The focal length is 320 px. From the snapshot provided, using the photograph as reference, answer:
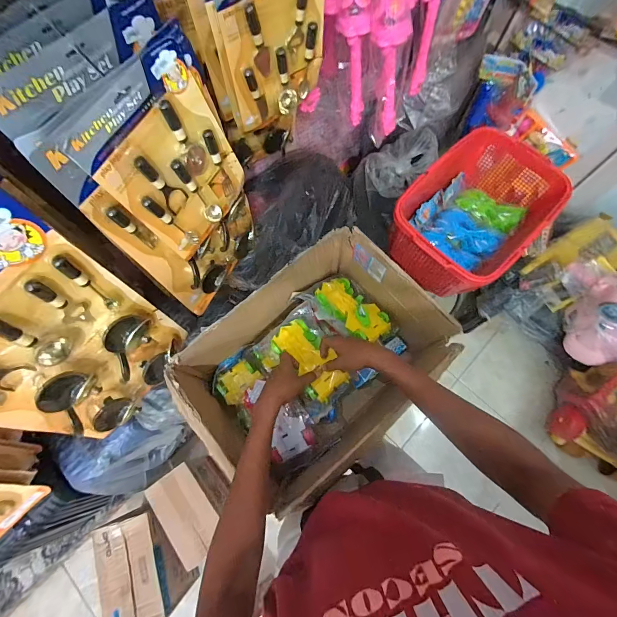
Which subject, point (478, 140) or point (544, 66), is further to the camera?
point (544, 66)

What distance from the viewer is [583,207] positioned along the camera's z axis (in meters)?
1.403

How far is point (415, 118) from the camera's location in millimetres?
1111

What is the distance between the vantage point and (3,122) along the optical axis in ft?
1.353

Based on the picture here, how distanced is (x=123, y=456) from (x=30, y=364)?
1.884ft

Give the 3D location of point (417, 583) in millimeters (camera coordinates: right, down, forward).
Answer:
(77, 194, 226)

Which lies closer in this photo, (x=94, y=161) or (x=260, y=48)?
(x=94, y=161)

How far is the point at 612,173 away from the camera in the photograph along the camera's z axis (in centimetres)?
124.9

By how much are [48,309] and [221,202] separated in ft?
1.105

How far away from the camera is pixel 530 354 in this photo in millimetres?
1348

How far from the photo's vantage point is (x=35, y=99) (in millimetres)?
424

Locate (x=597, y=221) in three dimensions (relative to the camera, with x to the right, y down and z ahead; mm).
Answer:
(1080, -326, 1201)

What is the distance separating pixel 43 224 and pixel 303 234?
76.1cm

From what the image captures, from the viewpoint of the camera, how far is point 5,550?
2.650 feet

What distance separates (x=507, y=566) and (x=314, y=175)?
107.4cm

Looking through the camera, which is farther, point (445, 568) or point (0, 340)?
point (0, 340)

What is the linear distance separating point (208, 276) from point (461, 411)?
0.572 meters

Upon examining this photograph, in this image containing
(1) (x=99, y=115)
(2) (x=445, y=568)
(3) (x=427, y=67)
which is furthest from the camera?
(3) (x=427, y=67)

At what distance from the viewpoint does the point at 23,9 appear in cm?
42.8

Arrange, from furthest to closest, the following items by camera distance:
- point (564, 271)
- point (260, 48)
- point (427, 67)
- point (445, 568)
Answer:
point (564, 271)
point (427, 67)
point (260, 48)
point (445, 568)

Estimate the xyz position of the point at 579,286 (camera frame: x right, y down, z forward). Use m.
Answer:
(0.863, -0.071, 1.024)

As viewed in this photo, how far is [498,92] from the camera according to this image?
3.544ft

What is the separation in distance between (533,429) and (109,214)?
1633 mm
